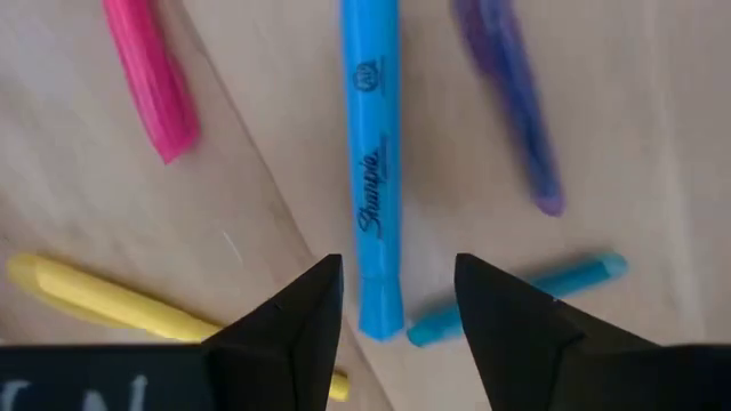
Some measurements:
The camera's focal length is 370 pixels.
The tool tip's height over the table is 3.6 centimetres.
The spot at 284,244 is 0.0 centimetres above the table.
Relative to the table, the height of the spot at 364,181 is 1.6 centimetres.
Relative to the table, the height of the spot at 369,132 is 1.7 centimetres.
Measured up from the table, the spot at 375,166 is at 1.7 centimetres.
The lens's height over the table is 13.3 centimetres.
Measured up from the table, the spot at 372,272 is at 1.6 centimetres.
